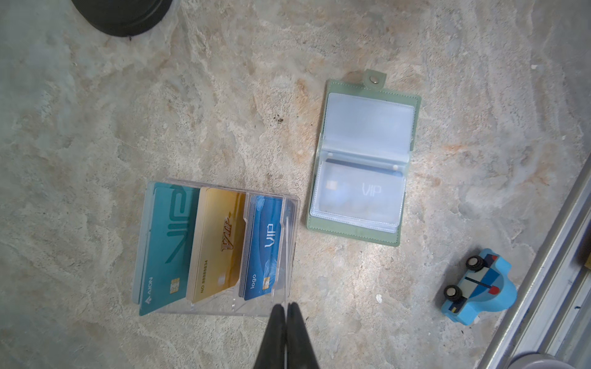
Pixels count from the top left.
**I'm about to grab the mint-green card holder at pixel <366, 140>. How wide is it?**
103 mm, roughly.

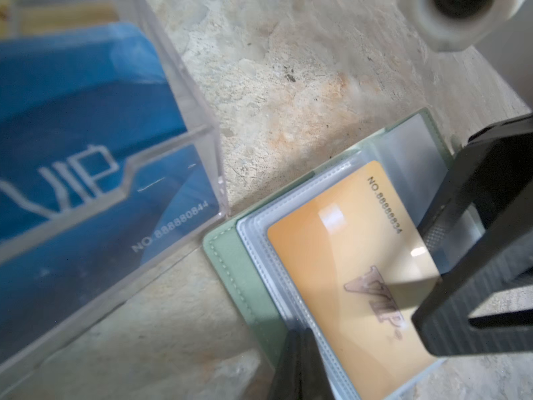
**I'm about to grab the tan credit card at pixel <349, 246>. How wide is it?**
52 mm, roughly.

